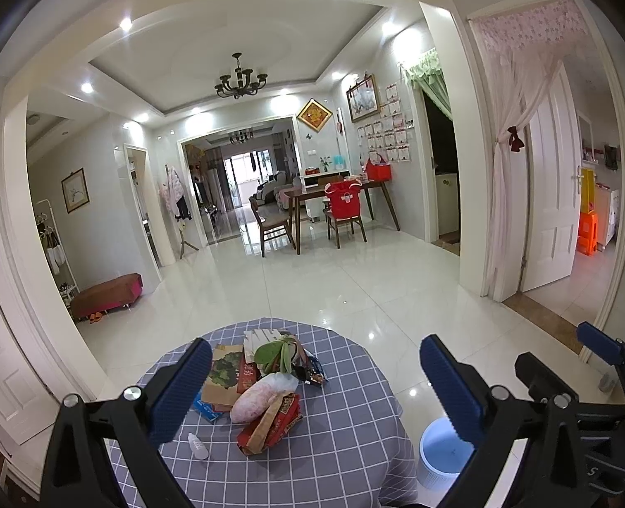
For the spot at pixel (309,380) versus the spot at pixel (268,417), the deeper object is the spot at pixel (309,380).
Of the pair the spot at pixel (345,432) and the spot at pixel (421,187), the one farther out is the spot at pixel (421,187).
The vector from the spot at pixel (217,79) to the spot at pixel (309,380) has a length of 400 centimetres.
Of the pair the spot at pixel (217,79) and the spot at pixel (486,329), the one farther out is the spot at pixel (217,79).
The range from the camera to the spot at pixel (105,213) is 245 centimetres.
